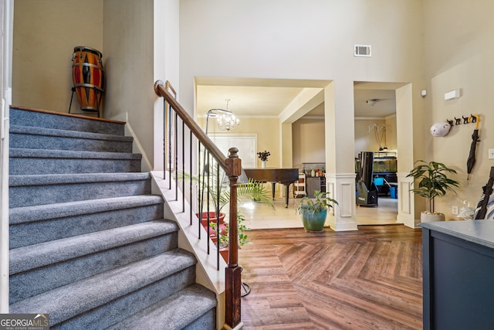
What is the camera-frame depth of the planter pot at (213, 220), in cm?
223.8
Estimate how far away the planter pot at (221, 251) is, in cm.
183.7
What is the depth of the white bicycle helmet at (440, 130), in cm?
337.1
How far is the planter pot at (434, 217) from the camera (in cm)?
338.0
